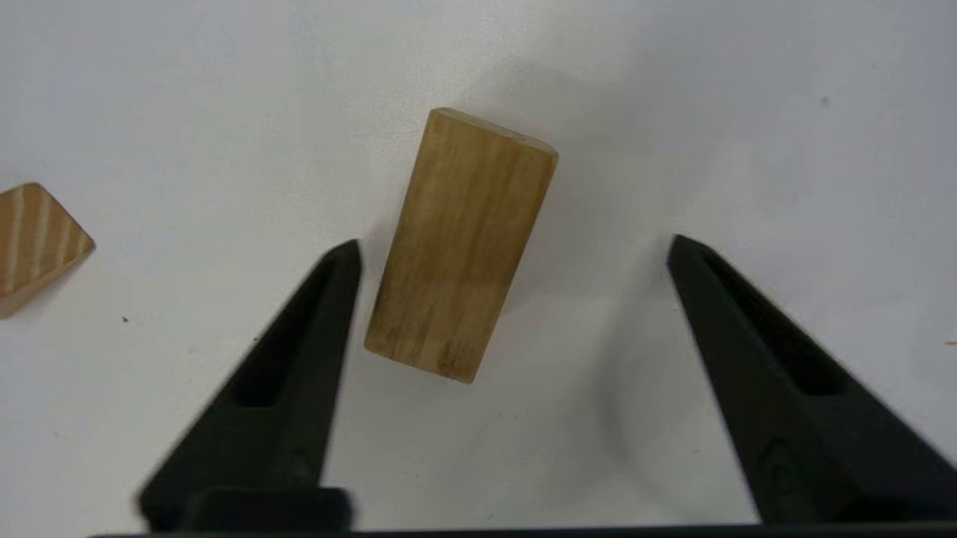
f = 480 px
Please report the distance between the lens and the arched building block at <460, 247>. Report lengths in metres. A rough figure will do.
~0.11 m
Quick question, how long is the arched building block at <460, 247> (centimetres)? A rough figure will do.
~6 cm
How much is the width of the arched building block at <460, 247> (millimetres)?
~28 mm
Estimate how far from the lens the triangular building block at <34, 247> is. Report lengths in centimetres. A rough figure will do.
~14 cm
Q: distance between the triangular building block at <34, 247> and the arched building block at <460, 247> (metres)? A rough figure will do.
~0.13 m
